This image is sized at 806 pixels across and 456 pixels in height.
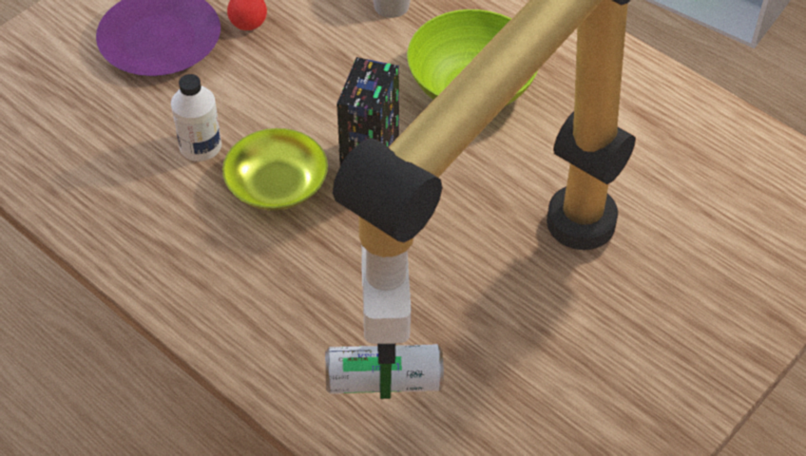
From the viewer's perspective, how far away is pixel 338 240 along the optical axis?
1879 millimetres

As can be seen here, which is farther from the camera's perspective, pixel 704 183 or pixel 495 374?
pixel 704 183

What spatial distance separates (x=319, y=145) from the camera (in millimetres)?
1938

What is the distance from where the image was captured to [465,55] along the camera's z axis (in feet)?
6.848

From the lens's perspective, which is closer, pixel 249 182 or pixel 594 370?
pixel 594 370

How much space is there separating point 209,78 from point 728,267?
817mm

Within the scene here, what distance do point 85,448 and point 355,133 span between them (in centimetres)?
92.8

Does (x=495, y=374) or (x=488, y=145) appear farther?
(x=488, y=145)

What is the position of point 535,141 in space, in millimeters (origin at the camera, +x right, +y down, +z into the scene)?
(194, -127, 1993)

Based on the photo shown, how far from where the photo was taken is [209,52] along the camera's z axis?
81.66 inches

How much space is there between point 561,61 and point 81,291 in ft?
3.585

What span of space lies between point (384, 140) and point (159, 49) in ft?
1.469

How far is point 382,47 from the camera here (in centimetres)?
211.1

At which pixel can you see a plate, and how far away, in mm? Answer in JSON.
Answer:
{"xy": [158, 35], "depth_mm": 2120}

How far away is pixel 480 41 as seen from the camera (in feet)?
6.842

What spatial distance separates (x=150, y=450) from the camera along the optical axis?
2.427m

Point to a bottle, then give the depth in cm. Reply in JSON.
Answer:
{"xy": [196, 120], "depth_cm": 190.0}

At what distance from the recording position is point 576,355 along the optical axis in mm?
1765

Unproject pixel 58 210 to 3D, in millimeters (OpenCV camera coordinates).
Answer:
(-483, -25, 1911)
